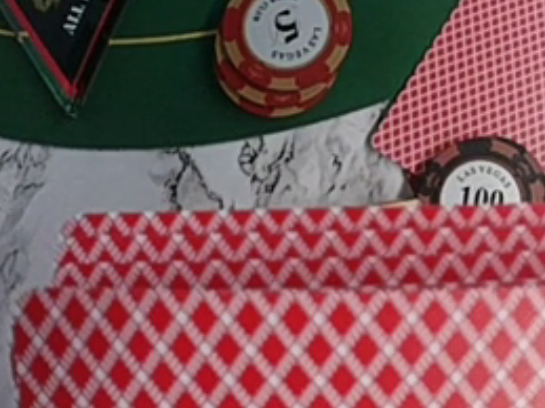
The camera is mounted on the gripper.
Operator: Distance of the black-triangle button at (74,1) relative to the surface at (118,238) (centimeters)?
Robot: 18.5
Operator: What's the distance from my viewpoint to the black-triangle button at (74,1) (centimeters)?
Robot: 23.4
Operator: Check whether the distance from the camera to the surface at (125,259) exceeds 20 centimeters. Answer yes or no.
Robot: no
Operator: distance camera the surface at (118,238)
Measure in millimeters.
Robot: 72
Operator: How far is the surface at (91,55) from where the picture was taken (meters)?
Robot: 0.233
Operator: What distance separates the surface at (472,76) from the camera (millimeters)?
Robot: 222
